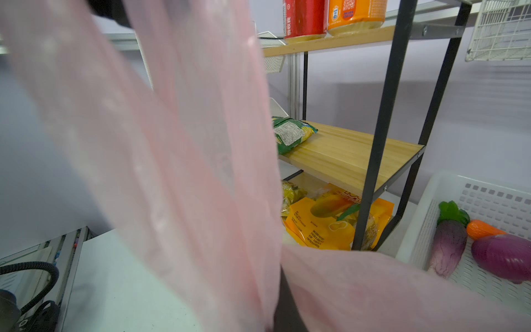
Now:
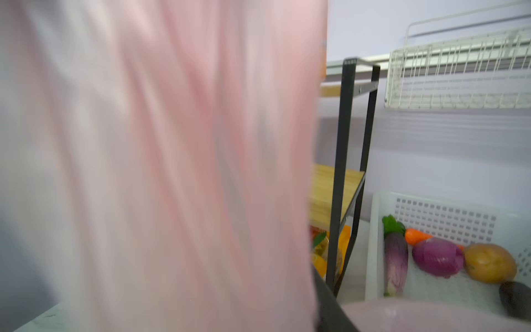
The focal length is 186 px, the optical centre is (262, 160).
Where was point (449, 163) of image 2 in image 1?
out of view
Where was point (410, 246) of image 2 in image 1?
[471, 239]
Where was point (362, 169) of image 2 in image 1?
[422, 143]
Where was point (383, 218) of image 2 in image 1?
[441, 204]
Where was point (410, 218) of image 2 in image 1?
[481, 209]
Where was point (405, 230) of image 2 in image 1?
[469, 221]
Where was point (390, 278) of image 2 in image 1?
[433, 264]
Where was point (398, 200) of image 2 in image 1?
[468, 186]
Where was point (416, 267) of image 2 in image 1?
[473, 263]
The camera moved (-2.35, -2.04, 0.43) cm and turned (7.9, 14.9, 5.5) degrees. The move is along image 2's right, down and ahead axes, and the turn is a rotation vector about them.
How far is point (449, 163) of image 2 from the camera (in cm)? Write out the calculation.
In image 1: out of view, so can't triangulate
Depth by eye ≈ 40.5 cm
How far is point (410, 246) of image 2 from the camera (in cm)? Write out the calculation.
In image 1: (471, 239)
Lens distortion: small, but non-square pixels can throw off triangulation
Depth by eye ≈ 40.8 cm
